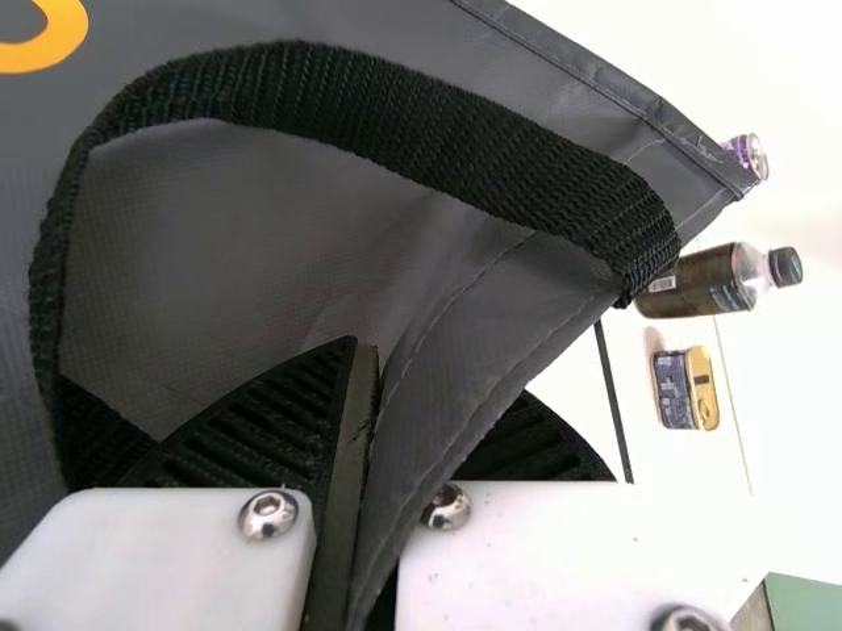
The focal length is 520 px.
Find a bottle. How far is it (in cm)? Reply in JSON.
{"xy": [724, 279], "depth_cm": 54.3}
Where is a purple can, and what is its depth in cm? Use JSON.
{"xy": [746, 147], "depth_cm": 52.1}
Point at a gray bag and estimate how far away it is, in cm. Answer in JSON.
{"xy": [258, 235], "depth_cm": 18.7}
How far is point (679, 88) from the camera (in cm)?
71.1
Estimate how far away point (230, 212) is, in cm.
18.4
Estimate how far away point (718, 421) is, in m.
0.613
